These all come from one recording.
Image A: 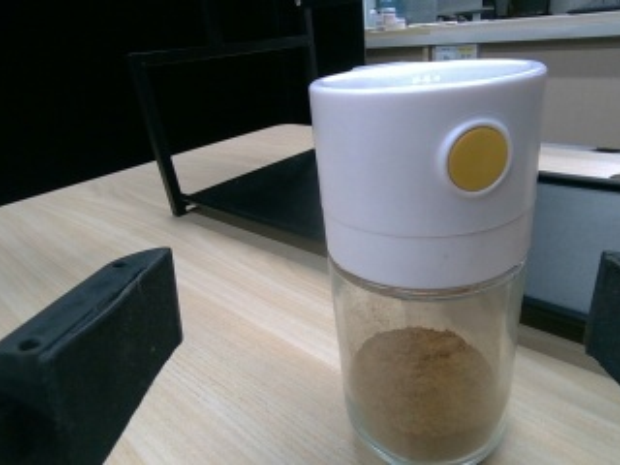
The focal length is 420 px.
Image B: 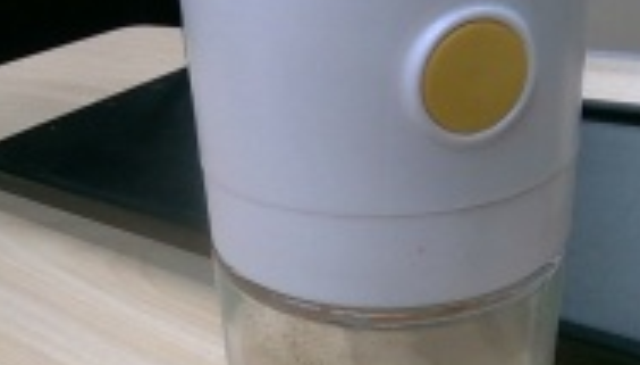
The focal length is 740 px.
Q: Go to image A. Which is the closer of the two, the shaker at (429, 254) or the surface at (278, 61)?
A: Closer: the shaker at (429, 254)
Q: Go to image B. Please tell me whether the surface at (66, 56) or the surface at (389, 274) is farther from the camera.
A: Looks like the surface at (66, 56).
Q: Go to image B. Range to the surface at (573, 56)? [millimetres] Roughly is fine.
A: Maybe 108mm.
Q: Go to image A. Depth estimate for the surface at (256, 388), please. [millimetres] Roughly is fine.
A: Its depth is about 198mm.
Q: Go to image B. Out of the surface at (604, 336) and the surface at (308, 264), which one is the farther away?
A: The surface at (604, 336).
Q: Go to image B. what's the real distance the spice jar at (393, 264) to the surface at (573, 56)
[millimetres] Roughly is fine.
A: Best guess: 38mm.
